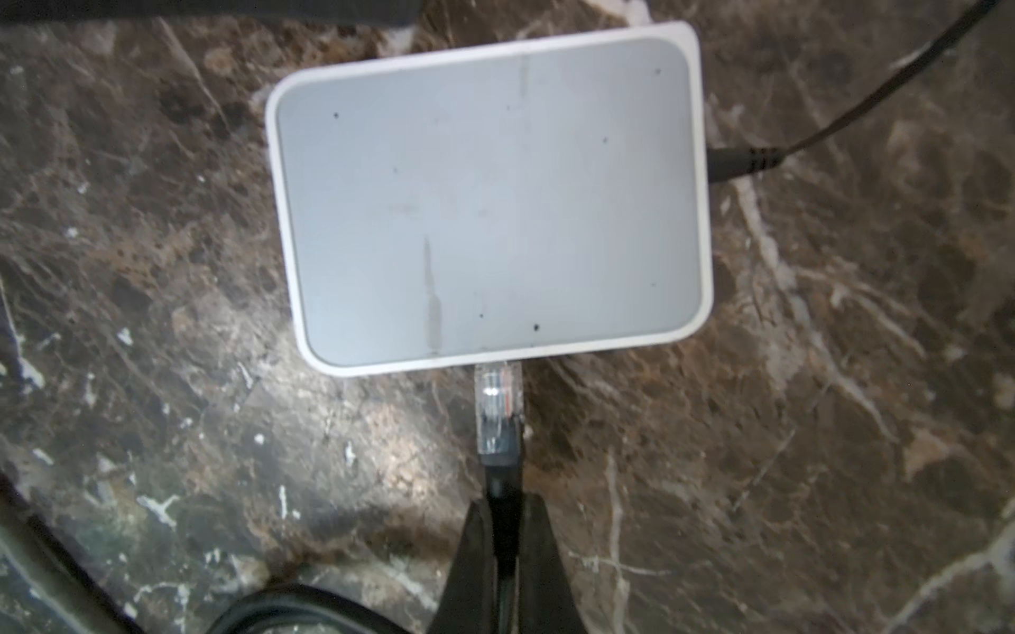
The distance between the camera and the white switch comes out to 9.0 cm.
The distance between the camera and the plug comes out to 9.1 cm.
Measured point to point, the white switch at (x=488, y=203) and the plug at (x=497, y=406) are 4.8 cm apart.
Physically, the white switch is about 11.1 cm in length.
